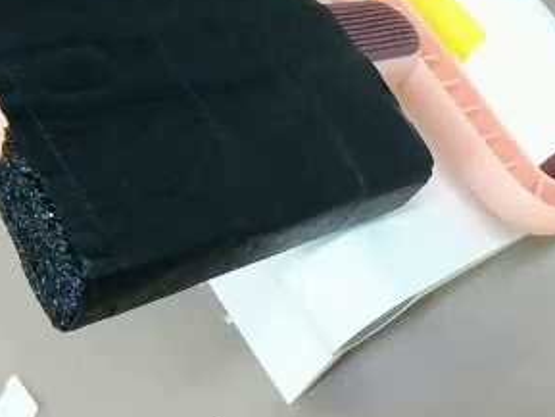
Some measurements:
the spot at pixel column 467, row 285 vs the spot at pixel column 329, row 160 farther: the spot at pixel column 467, row 285
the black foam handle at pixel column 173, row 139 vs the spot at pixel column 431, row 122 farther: the spot at pixel column 431, row 122
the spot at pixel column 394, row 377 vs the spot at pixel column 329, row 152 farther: the spot at pixel column 394, row 377
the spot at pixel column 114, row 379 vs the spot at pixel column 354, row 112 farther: the spot at pixel column 114, row 379
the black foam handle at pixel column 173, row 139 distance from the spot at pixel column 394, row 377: 14.6 centimetres
